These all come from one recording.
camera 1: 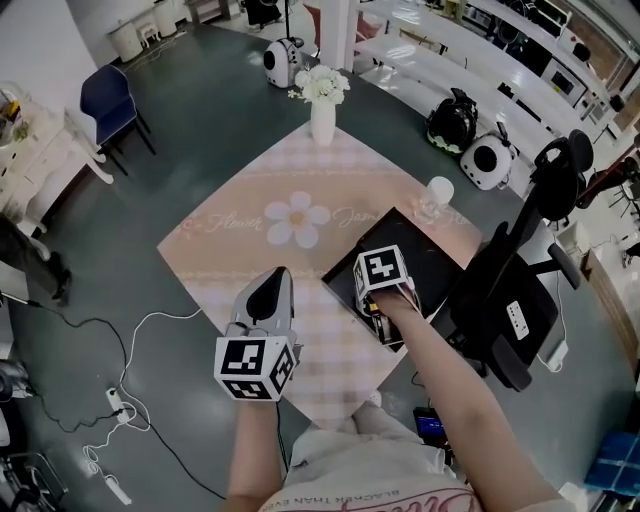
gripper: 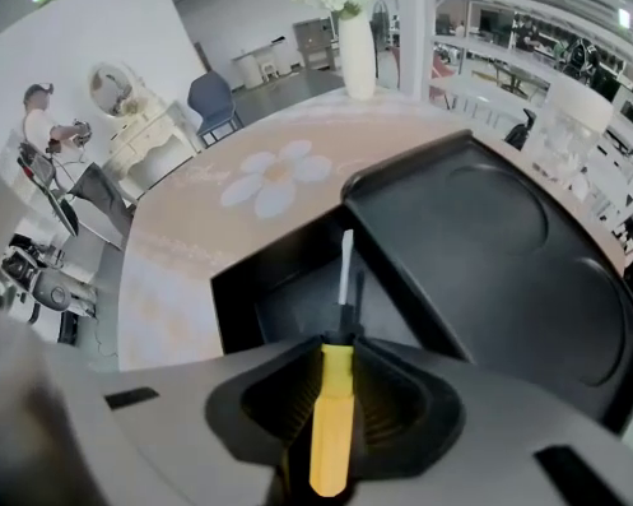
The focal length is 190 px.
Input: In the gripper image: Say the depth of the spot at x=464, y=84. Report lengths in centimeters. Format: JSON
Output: {"value_cm": 116.7}
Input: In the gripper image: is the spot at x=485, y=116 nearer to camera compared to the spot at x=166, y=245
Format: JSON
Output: {"value": false}
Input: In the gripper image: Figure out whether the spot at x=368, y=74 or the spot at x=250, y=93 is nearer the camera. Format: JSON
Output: {"value": "spot at x=368, y=74"}
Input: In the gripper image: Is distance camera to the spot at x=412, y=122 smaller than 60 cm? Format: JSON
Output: {"value": true}
